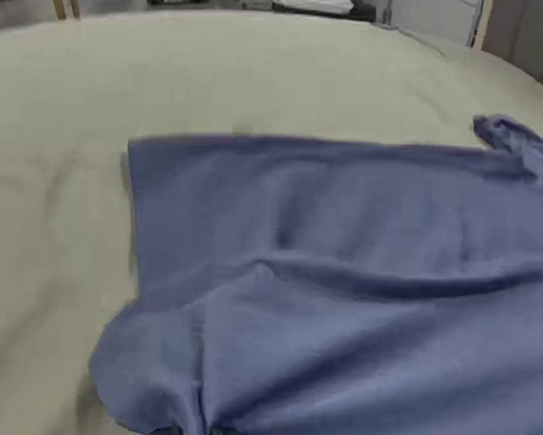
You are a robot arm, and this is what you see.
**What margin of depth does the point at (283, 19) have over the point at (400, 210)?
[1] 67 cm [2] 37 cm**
[1]

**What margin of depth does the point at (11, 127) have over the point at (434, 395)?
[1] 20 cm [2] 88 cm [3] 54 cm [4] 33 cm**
[1]

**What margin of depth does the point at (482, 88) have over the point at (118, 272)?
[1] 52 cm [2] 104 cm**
[1]

